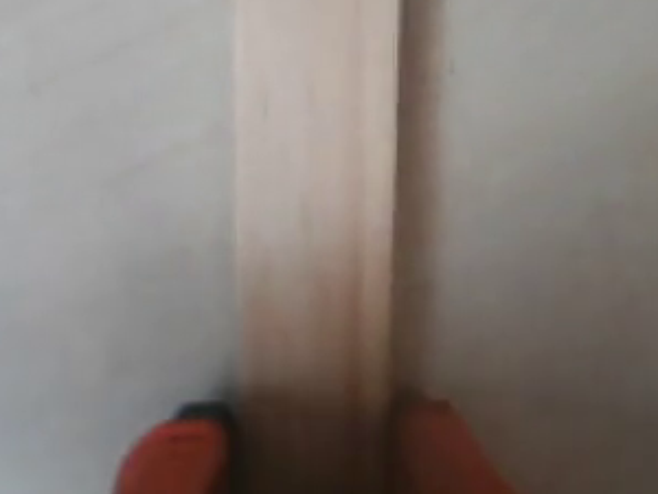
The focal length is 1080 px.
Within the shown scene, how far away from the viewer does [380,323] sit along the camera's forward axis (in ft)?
0.361

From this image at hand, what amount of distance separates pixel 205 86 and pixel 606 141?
0.045m

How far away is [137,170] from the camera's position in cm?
12.0

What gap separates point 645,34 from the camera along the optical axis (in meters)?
0.119

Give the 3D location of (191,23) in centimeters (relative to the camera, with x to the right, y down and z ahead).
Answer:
(-1.5, -2.5, 11.8)

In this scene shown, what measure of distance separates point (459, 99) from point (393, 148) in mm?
15

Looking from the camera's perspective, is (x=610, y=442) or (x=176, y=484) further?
(x=610, y=442)

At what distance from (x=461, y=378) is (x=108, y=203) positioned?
0.045 metres

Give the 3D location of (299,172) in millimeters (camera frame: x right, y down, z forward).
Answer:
(-3, -7, 108)

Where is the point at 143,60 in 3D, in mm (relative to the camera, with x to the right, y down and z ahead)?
(-21, -21, 118)

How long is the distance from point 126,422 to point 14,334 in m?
0.016

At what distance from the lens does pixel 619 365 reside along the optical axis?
12.3cm

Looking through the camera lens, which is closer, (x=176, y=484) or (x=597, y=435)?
(x=176, y=484)

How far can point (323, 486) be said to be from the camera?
0.112 metres

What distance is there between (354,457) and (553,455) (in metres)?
0.027

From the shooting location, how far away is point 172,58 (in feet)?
0.388

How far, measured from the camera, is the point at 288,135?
10.7cm

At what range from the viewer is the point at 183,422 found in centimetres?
10.8

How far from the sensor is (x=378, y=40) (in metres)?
0.106

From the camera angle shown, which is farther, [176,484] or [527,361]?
[527,361]

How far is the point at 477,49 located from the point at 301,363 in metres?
0.039
